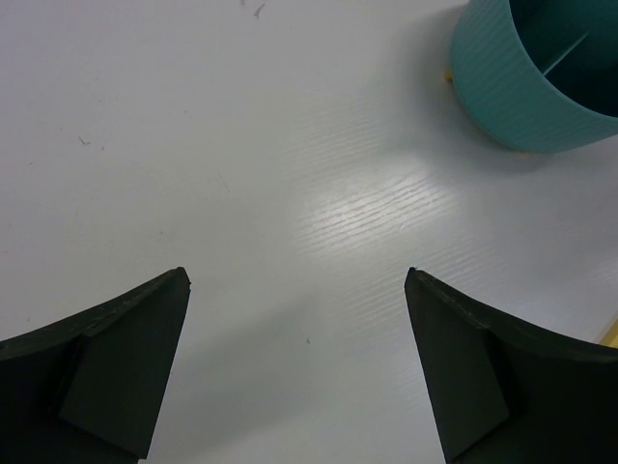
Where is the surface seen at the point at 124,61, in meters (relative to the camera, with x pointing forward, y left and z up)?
(0.284, 0.143, 0.129)

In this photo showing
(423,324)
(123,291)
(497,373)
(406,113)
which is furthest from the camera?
(406,113)

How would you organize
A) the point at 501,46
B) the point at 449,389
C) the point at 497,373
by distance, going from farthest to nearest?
the point at 501,46
the point at 449,389
the point at 497,373

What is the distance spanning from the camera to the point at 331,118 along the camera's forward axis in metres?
0.298

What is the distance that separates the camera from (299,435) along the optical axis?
273 millimetres

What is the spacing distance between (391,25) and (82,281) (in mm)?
311

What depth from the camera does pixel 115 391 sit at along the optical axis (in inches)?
3.75

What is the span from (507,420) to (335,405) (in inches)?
8.81

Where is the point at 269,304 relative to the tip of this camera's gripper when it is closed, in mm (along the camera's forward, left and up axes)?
(130, 25, -34)

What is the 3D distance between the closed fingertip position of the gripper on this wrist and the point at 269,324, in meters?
0.140

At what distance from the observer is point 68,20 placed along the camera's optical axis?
0.282 m

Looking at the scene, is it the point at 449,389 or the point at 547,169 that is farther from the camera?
the point at 547,169

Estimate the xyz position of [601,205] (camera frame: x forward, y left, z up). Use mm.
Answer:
(318, -245, 23)

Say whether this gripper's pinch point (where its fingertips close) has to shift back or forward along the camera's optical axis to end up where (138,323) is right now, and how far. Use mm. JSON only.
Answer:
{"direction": "back", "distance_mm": 42}

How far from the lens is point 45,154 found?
0.890 feet

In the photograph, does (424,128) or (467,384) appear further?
(424,128)

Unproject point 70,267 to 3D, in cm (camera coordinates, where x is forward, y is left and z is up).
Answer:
(26.6, 17.2, -2.5)

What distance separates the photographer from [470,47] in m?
0.261

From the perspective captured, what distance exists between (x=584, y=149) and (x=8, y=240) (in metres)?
0.458

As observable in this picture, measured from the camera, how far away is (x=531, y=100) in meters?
0.234

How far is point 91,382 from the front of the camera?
8.5 centimetres

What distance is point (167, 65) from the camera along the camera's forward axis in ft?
0.943

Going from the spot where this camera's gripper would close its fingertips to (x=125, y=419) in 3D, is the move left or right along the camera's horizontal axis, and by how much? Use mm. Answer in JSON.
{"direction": "left", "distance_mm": 43}

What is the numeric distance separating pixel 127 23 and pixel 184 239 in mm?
172

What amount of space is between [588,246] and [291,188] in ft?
0.828

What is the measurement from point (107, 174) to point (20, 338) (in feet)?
0.719
